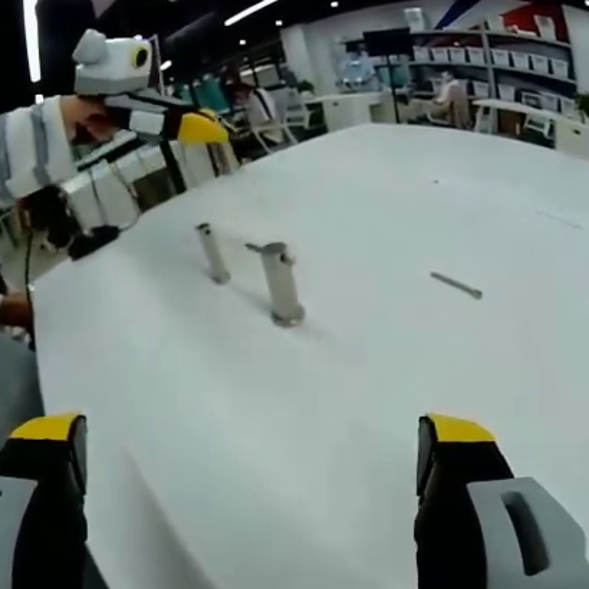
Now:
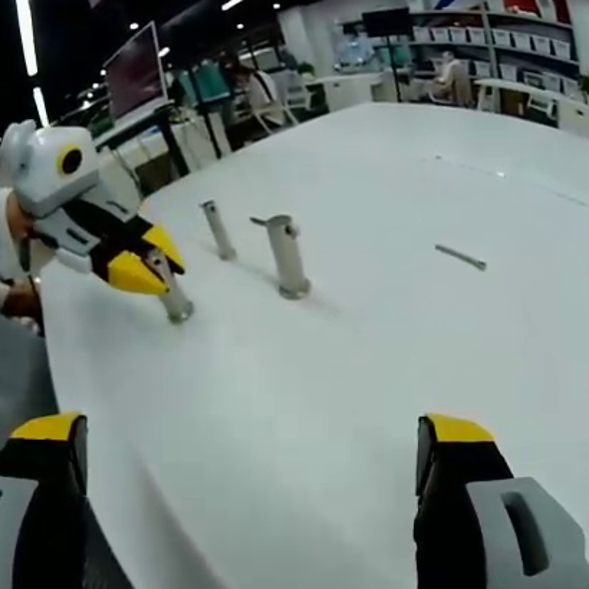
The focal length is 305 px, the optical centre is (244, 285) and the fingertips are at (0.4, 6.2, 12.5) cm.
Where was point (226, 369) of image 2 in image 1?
[217, 394]
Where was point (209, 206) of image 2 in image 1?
[204, 228]
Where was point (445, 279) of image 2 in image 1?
[439, 306]
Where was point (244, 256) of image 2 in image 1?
[238, 280]
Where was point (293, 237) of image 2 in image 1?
[288, 266]
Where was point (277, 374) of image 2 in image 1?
[269, 401]
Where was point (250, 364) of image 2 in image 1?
[241, 389]
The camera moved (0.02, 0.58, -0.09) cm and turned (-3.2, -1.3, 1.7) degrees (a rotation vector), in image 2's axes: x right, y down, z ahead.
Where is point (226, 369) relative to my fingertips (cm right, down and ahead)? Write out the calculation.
Match in image 1: (217, 394)
Lens distortion: small
Without the rotation = (217, 394) rotated by (3.2, 1.3, -1.7) degrees = (227, 376)
Parallax in y = 376 - 369 = 7 px, too small to triangulate
Depth ≈ 20.6 cm
Right of the camera ≈ -1.2 cm
Down from the camera ≈ 5.9 cm
From the fingertips = (right, down, depth) - fingertips = (-1.2, 5.9, 20.6) - (0.4, 6.2, 12.5) = (-1.6, -0.3, 8.1) cm
Between the fingers? no
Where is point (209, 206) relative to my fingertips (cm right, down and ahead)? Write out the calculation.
Match in image 1: (204, 228)
Lens distortion: small
Without the rotation = (204, 228) rotated by (3.2, 1.3, -1.7) degrees = (209, 211)
Parallax in y = 211 - 206 = 5 px, too small to triangulate
Depth ≈ 28.4 cm
Right of the camera ≈ -3.4 cm
Down from the camera ≈ -7.6 cm
From the fingertips = (right, down, depth) - fingertips = (-3.4, -7.6, 28.4) - (0.4, 6.2, 12.5) = (-3.8, -13.8, 15.9) cm
Between the fingers? no
